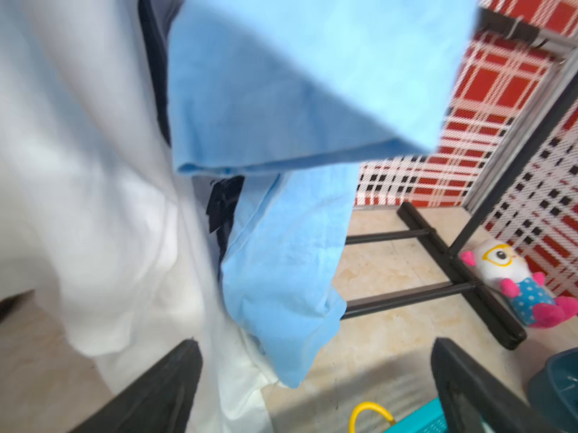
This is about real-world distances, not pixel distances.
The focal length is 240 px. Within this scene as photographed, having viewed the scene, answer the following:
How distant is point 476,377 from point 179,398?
96 mm

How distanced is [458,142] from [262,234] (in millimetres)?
718

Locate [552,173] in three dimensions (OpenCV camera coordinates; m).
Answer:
(0.715, -0.110, 0.583)

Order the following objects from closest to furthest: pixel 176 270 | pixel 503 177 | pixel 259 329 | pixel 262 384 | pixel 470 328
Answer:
pixel 176 270, pixel 259 329, pixel 262 384, pixel 503 177, pixel 470 328

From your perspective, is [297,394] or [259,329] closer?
[259,329]

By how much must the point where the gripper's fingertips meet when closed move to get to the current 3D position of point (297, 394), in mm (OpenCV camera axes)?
(3, 186, 251)

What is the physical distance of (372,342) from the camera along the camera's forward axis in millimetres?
408

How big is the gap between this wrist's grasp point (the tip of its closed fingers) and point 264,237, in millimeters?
126

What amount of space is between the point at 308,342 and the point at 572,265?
0.751 m

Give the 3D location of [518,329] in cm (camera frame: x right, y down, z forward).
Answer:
(42.5, 19.7, 40.7)

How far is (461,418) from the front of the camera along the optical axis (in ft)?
0.241

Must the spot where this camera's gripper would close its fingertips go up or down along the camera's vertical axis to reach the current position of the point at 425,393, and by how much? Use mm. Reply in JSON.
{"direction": "down", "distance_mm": 208}

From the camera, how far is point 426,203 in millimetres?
790

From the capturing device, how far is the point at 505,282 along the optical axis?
1.510ft

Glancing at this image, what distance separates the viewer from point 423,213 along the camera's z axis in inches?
28.42

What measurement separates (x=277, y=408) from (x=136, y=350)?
0.831ft

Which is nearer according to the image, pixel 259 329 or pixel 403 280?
pixel 259 329

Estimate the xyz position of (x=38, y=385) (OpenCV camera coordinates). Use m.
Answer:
(-0.307, 0.195, 0.339)

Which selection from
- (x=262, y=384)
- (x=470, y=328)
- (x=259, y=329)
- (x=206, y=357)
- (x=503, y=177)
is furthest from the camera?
(x=470, y=328)

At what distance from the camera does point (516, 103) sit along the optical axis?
1.978 ft

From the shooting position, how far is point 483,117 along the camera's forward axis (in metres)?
0.616

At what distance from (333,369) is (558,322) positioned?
0.430 meters

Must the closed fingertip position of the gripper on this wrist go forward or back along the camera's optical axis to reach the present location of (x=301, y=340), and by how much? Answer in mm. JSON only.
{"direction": "forward", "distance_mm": 189}

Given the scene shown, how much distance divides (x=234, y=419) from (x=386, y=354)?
245 mm

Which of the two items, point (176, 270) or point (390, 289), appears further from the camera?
point (390, 289)

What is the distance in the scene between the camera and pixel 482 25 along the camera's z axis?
1.426 ft

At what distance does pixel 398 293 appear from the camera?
1.602ft
